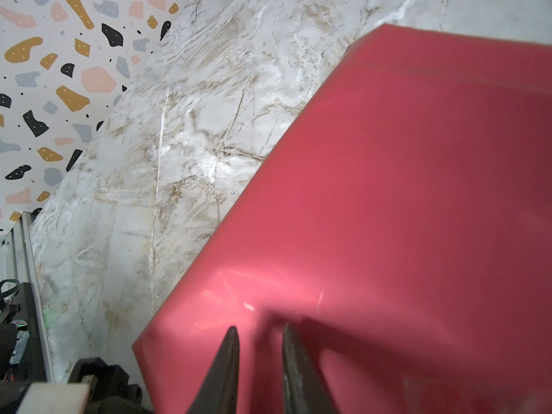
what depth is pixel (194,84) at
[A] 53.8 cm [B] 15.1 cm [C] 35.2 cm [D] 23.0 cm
[C]
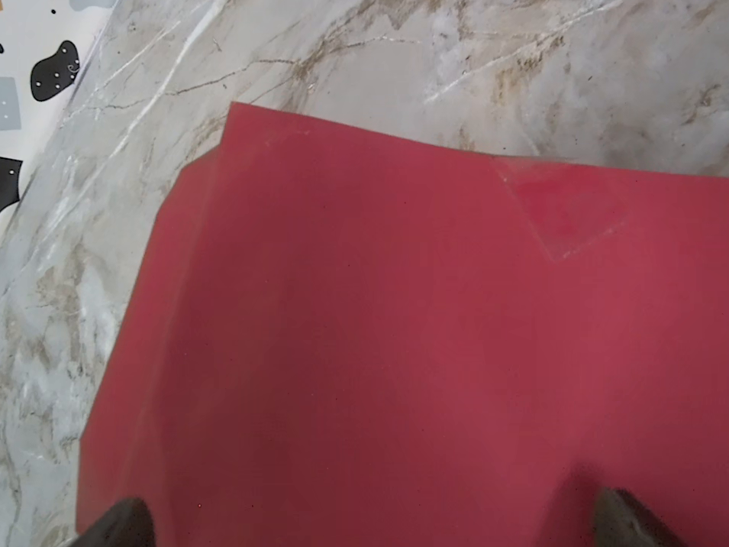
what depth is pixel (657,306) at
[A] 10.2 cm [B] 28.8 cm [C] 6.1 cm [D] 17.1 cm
[A]
